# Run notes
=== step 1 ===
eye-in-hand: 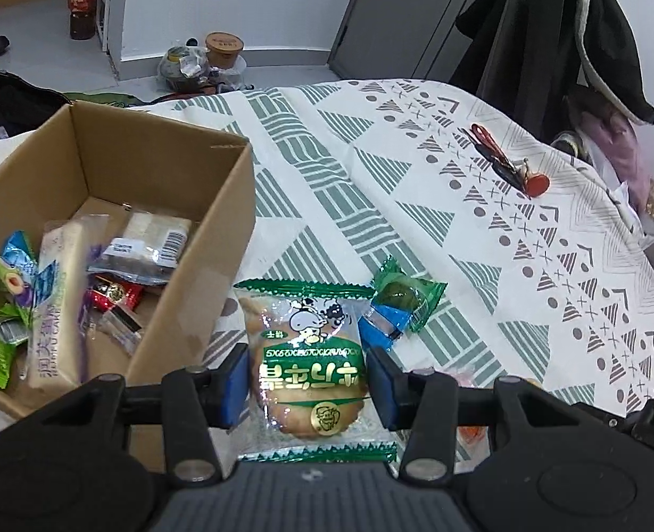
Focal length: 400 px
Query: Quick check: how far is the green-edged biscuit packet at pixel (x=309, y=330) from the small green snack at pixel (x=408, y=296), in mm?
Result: 179 millimeters.
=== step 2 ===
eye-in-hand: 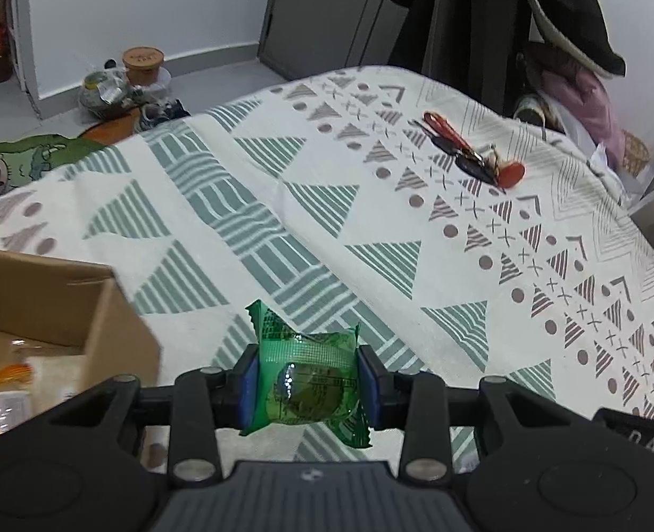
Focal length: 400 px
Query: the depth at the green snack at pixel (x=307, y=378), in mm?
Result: 133 millimeters.
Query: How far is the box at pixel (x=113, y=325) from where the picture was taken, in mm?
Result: 147 millimeters.
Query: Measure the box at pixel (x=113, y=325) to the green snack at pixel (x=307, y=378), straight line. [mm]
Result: 85 millimeters.
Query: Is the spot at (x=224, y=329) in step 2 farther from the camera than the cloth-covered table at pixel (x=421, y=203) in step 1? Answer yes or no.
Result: No.
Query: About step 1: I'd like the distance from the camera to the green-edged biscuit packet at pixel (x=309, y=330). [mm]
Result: 143 millimeters.
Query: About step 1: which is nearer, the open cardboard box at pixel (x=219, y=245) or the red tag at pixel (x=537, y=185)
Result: The open cardboard box.
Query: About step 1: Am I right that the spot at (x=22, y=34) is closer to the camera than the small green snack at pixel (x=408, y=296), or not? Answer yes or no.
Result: No.
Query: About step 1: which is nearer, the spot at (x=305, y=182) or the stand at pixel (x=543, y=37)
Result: The spot at (x=305, y=182).
